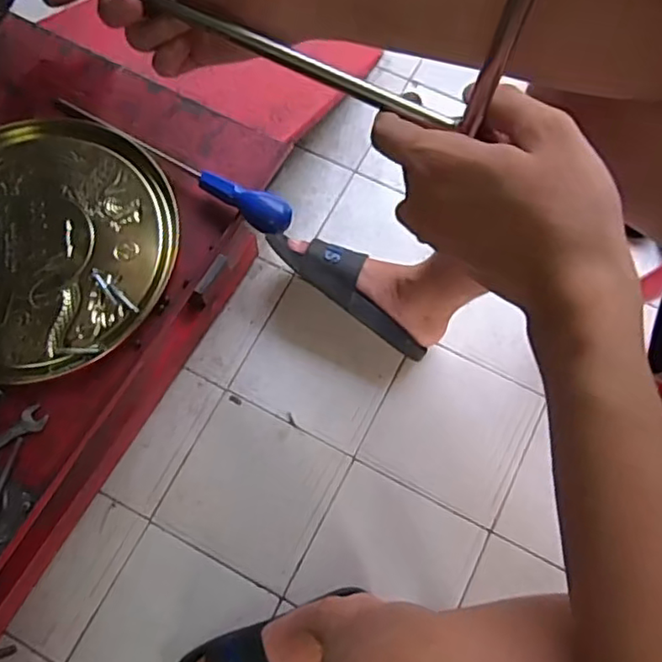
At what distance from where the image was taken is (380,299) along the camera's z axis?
81.2 centimetres

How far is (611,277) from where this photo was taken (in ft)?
0.843

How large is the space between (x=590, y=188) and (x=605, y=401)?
8.9 cm

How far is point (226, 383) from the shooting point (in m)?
0.852

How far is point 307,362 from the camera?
2.852 feet

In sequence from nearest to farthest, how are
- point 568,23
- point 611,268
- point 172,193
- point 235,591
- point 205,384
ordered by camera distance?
1. point 611,268
2. point 568,23
3. point 172,193
4. point 235,591
5. point 205,384

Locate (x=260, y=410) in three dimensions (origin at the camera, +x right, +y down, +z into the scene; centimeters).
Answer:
(-9.9, 11.2, 84.3)

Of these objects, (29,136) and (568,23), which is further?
(29,136)

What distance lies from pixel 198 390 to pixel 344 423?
20.8cm

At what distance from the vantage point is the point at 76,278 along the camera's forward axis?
1.787 feet

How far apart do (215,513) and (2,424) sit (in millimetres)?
362

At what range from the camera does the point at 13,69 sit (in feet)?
2.090

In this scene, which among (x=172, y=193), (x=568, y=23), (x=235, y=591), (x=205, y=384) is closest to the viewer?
(x=568, y=23)

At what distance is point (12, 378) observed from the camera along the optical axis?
1.674 ft

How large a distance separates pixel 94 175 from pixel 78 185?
0.060 feet

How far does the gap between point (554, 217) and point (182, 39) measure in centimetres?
23.6

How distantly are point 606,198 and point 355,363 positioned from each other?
0.625 meters

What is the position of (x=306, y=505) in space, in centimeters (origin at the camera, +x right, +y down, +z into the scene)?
(-3.3, 23.1, 80.0)

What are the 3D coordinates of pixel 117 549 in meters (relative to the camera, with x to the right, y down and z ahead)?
(-0.278, 0.284, 0.774)

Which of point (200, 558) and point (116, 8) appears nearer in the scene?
point (116, 8)

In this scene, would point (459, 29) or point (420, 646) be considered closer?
point (420, 646)

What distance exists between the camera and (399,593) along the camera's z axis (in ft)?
2.458

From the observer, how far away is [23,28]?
25.48 inches
